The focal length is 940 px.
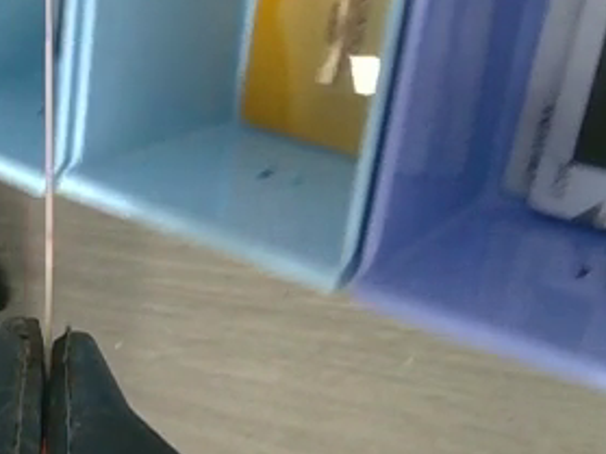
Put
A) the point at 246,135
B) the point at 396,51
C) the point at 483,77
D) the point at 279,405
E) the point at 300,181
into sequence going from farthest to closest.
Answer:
the point at 279,405
the point at 246,135
the point at 300,181
the point at 483,77
the point at 396,51

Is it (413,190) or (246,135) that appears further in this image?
(246,135)

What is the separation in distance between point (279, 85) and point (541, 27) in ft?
0.230

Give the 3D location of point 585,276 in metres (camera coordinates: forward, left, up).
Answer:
(0.212, -0.056, -0.010)

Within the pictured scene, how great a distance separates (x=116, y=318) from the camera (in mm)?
327

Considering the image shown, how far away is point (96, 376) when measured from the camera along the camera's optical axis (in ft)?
0.366

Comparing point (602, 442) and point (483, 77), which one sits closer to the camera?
point (483, 77)

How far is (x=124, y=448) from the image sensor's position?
0.091 meters

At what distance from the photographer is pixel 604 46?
0.228 metres

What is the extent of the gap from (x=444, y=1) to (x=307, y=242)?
2.19 inches

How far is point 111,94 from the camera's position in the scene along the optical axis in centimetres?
22.5

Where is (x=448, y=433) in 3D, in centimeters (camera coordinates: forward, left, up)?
(27.9, -3.8, -5.8)

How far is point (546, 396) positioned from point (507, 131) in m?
0.071

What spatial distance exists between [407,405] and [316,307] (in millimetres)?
37

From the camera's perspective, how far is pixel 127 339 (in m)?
0.327

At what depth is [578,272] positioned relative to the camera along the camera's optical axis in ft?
0.704

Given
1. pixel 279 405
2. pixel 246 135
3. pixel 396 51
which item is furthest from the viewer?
pixel 279 405

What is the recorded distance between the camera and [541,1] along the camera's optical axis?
0.232 meters

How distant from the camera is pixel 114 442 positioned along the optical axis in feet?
0.302

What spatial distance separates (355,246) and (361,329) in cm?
9.4

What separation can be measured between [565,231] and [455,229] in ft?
0.087

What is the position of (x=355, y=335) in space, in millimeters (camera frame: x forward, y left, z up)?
(284, -13, -32)

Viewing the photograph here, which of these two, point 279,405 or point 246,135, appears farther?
point 279,405
